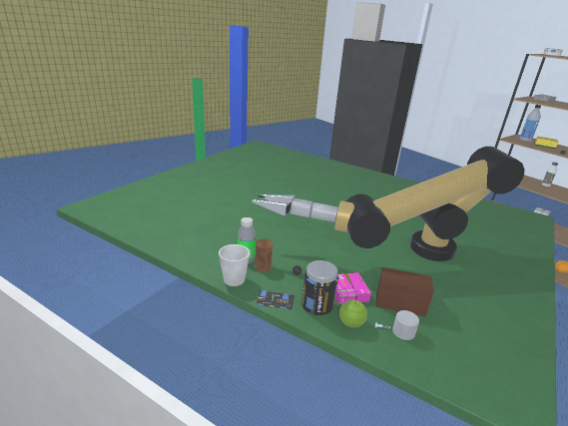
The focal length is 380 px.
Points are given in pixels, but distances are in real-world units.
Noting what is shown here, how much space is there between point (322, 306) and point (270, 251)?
0.704ft

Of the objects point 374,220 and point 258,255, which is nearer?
point 374,220

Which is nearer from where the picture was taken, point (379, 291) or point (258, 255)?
point (379, 291)

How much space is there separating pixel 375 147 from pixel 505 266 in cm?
105.2

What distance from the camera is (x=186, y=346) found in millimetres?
1617

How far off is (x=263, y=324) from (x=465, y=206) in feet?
3.525

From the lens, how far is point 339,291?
2.989 ft

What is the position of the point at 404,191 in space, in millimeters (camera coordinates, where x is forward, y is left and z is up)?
(989, -315, 56)

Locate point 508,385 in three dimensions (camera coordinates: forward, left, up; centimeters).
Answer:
(72.6, -44.0, -33.9)

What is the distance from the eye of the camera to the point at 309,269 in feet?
2.775

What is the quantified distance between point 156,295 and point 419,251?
4.371 ft

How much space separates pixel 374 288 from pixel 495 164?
1.502 feet

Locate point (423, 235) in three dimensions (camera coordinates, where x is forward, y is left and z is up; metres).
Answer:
(1.141, -0.422, -0.071)

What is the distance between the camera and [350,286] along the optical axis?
93.1cm

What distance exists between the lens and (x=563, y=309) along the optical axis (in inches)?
78.49

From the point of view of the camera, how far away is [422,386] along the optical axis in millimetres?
713

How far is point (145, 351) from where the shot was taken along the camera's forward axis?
62.20 inches

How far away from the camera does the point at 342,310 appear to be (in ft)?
2.724

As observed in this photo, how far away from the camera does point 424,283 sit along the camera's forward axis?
2.885ft

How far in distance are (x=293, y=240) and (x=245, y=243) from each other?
0.666ft
